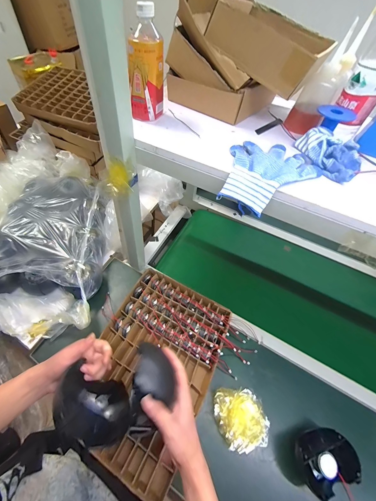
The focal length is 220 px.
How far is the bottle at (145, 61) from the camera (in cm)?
42.7
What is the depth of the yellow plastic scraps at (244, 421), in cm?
52.8
